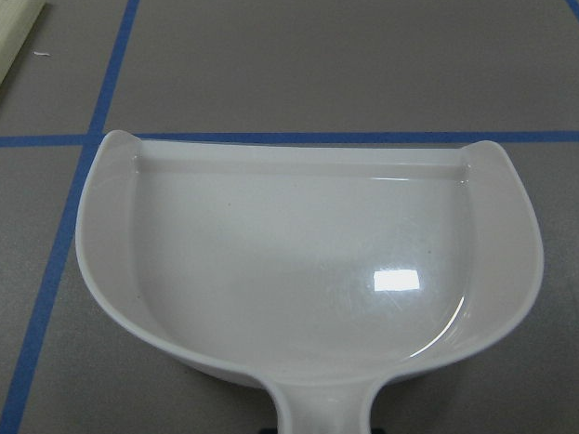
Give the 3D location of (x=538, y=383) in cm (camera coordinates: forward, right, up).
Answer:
(21.1, 12.3, -8.2)

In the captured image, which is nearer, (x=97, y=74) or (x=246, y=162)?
(x=246, y=162)

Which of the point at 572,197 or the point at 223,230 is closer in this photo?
the point at 223,230

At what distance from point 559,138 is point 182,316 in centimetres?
27.2

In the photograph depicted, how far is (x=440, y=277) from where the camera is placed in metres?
0.233

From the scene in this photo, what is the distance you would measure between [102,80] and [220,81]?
0.287 ft

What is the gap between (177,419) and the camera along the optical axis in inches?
7.90

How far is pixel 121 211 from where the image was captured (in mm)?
239

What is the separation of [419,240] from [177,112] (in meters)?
0.186

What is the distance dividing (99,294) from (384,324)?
0.443 feet

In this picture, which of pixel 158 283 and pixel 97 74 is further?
pixel 97 74

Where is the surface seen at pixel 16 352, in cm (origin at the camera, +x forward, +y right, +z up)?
(21.6, -13.7, -6.8)

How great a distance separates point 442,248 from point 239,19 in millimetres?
253

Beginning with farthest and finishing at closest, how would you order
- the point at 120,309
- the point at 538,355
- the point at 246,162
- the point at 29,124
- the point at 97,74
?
the point at 97,74, the point at 29,124, the point at 246,162, the point at 538,355, the point at 120,309

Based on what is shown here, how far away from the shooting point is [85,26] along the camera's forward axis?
35.4cm

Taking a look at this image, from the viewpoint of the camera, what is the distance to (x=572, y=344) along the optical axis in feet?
0.727

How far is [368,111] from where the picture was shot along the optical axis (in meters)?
0.307

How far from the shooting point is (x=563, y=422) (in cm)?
20.2

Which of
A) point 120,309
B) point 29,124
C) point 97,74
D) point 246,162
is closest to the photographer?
point 120,309

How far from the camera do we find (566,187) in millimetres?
274

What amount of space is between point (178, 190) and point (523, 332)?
0.205m

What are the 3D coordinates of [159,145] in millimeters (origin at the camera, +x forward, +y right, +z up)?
(262, -79, 43)

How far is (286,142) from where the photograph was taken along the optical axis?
11.45 inches
